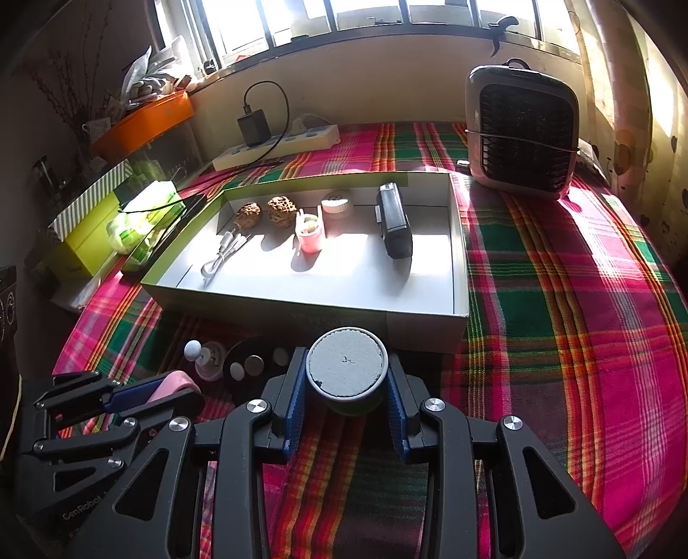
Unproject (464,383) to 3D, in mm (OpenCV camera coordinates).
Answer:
(63, 49, 121)

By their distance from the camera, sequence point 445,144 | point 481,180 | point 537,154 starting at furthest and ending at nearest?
point 445,144 > point 481,180 > point 537,154

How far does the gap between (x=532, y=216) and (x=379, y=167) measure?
189mm

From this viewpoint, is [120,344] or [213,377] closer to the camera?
[213,377]

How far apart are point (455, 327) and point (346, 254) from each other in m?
0.11

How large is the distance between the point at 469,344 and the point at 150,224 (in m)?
0.43

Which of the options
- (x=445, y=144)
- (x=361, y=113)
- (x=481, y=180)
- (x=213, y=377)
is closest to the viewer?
(x=213, y=377)

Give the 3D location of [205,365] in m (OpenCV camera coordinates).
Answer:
(-0.082, 0.046, 0.140)

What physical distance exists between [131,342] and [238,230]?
0.16 metres

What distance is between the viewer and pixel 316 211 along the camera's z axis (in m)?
0.25

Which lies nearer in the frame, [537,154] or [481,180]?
[537,154]

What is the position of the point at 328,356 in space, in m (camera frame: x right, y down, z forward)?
(-0.005, 0.028, 0.107)

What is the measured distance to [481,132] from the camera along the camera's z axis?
0.19 meters

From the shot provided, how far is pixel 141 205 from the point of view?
31.7 centimetres

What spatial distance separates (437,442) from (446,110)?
0.55m

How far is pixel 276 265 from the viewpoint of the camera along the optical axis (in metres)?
0.21

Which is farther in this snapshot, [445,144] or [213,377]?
[445,144]

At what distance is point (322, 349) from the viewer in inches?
4.33

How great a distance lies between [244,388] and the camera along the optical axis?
0.421 ft

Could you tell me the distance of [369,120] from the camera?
18.13 inches

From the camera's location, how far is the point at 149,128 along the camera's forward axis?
347 mm

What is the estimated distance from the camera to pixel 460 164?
267 mm

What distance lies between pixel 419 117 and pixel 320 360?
1.709ft
